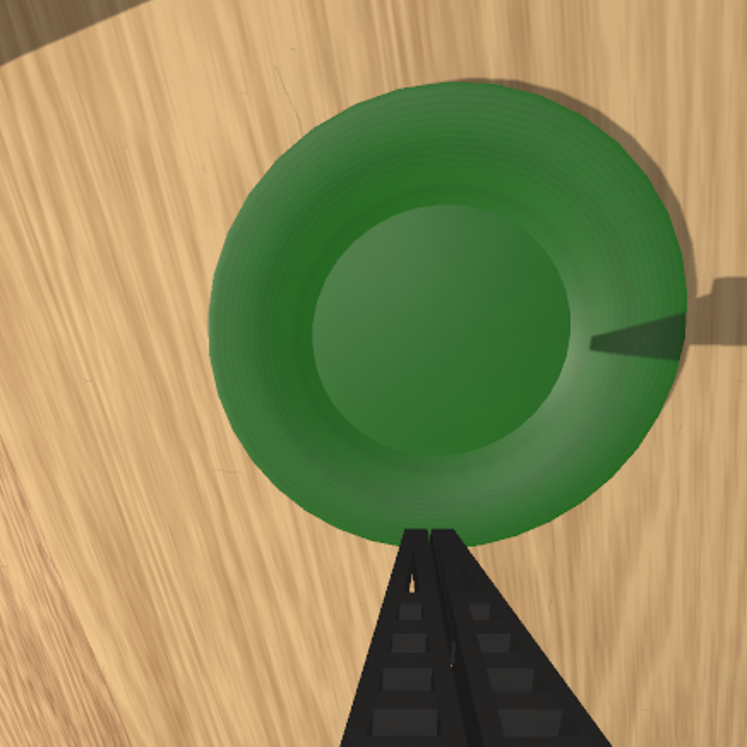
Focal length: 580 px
* **left/right shift for the plate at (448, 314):** 2.1 centimeters to the right.
* **lateral correction for pixel (487, 322):** 3.8 centimeters to the right.
* **wrist-cam gripper alignment to pixel (117, 585):** 14.2 centimeters to the left / 12.1 centimeters down.
* **the plate camera range:** 24.8 centimeters.
* **end effector approach offset of pixel (117, 585):** 12.4 centimeters.
